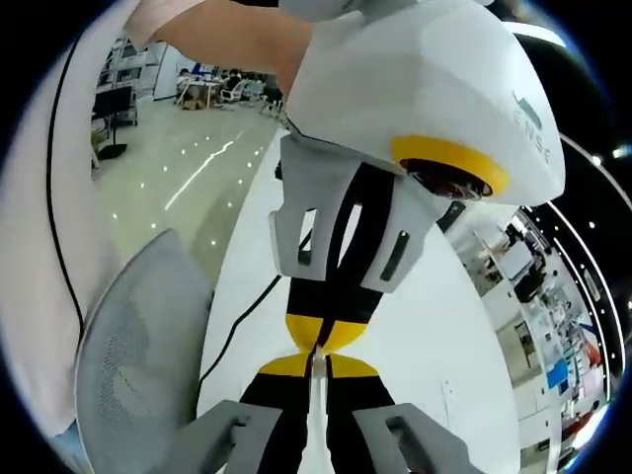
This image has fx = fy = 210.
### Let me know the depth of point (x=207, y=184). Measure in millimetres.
2280 millimetres

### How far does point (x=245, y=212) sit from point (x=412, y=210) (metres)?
0.537 metres

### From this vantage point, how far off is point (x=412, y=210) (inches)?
3.6 inches

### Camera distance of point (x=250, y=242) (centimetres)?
49.5 centimetres

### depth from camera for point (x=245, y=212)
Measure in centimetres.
55.8 centimetres

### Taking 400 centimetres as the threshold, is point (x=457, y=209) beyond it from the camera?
no

